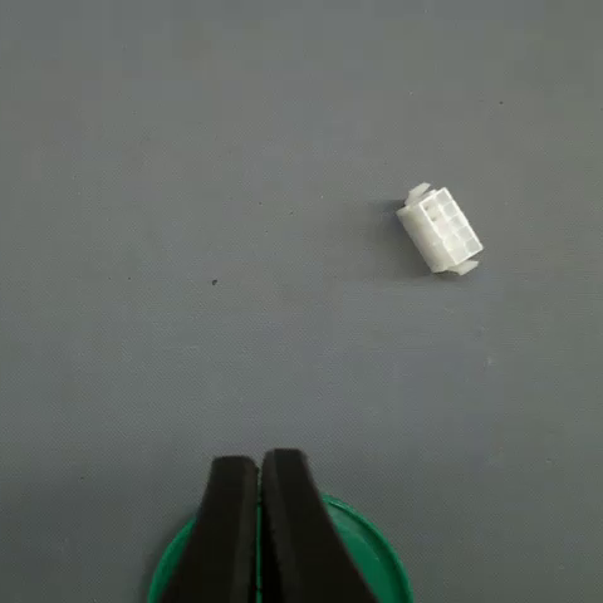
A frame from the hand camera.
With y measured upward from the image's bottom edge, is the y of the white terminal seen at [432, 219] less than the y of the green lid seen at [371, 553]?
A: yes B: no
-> B
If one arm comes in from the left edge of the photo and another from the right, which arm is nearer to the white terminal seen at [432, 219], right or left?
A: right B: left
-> A
